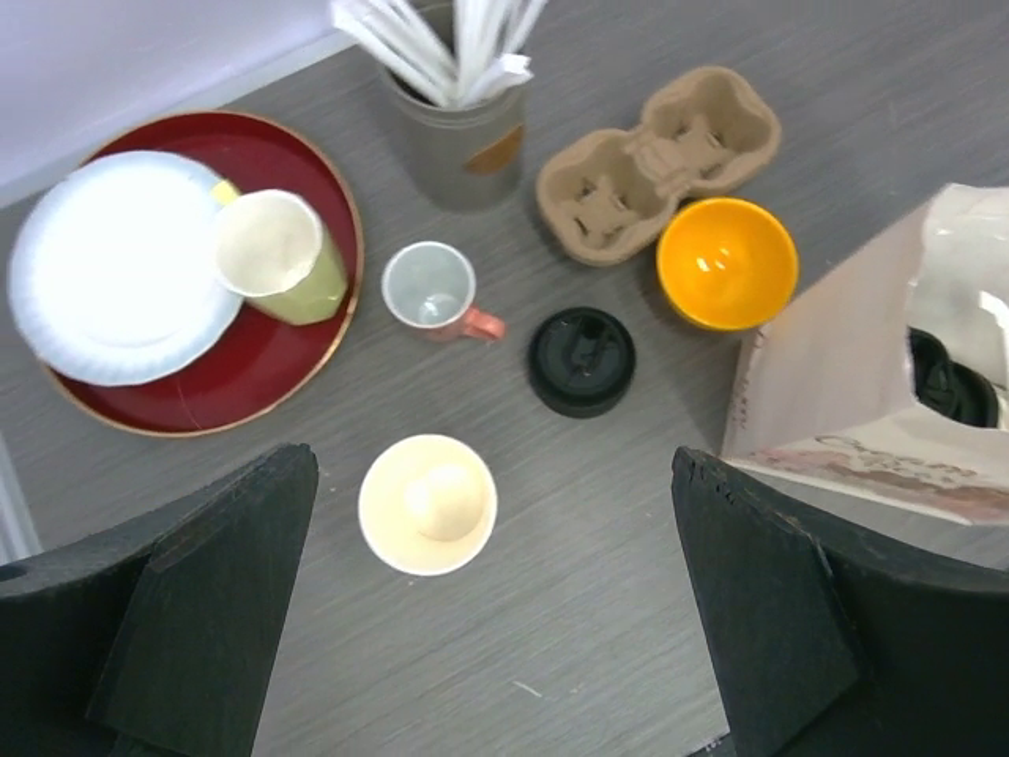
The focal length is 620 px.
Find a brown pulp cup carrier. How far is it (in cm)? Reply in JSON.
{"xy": [610, 190], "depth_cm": 55.6}
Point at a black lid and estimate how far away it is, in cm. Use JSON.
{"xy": [584, 358], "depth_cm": 50.1}
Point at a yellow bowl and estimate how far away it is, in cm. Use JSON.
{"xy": [727, 261], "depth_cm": 52.6}
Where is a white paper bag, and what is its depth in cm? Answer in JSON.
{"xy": [825, 413], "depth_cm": 34.0}
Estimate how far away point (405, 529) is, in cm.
45.8
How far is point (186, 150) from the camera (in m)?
0.585
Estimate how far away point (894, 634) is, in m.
0.067
